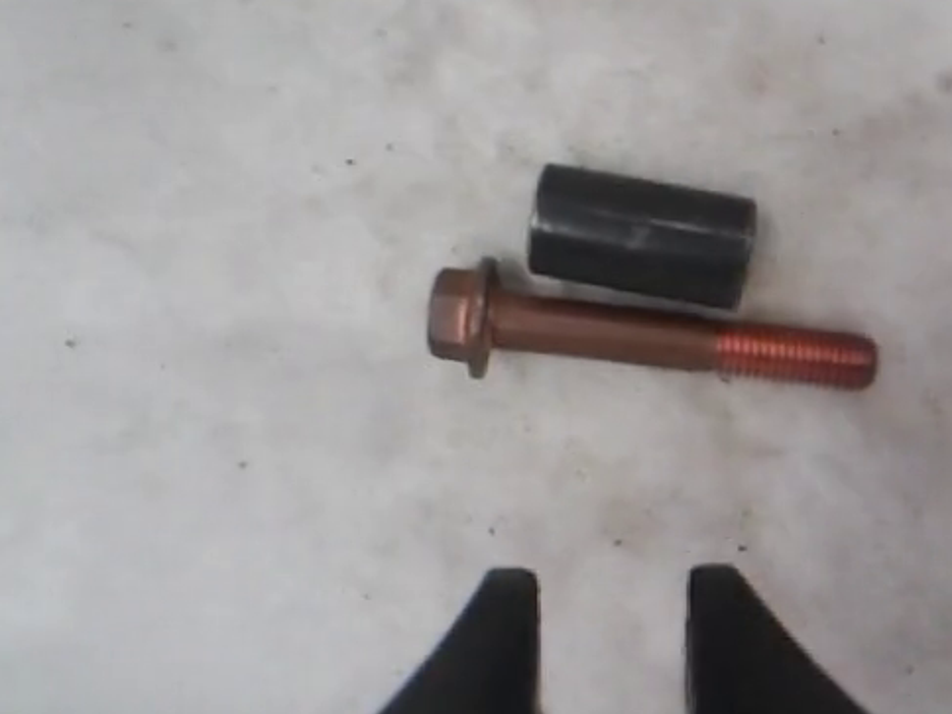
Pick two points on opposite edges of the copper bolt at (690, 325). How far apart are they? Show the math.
Physical size ≈ 6.8 cm
Edges: (427, 316), (838, 331)
Size in pixels = √((838 − 427)² + (331 − 316)²) = 411 px
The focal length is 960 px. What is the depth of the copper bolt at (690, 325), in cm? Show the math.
Distance from the camera = focal length × physical size ÷ size in pixels = 960 × 6.8 ÷ 411 = 15.9 cm
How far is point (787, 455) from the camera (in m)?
0.175
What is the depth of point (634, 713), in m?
0.202
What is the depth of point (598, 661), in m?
0.198
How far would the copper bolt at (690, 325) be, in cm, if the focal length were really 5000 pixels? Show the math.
Distance from the camera = focal length × physical size ÷ size in pixels = 5000 × 6.8 ÷ 411 = 82.7 cm
